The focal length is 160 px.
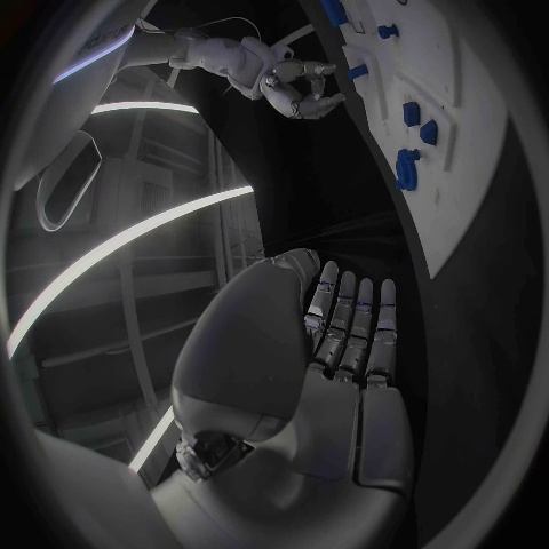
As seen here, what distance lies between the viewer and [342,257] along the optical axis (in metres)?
1.059
